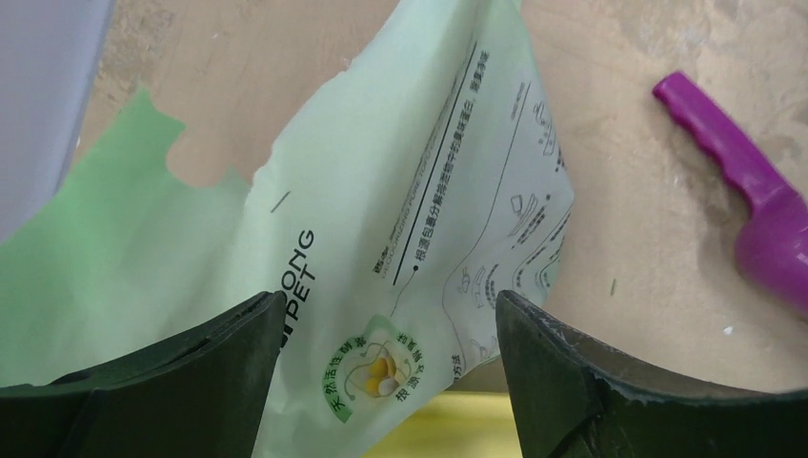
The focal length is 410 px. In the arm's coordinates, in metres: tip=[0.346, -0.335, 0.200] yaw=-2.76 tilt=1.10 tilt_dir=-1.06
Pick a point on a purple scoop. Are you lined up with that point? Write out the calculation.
Purple scoop: pixel (773, 238)
Going straight down, the gripper lands at: (405, 307)
Offset right in the picture: about 0.198 m
Offset up in the picture: about 0.045 m
Picture right, in the arm's axes = (cos(yaw), sin(yaw)) = (cos(-2.76), sin(-2.76)) = (-0.928, -0.372)
Picture up, in the arm's axes = (-sin(yaw), cos(yaw)) = (0.372, -0.928)
Move = offset right * picture right + offset up * picture up = 0.198 * (-0.928, -0.372) + 0.045 * (0.372, -0.928) = (-0.167, -0.115) m
Target = tip + move = (0.346, -0.335) + (-0.167, -0.115) = (0.179, -0.450) m
Length of the move = sqrt((-0.167)^2 + (-0.115)^2) = 0.203 m
Lined up (within 0.02 m)? 0.203 >= 0.02, so no
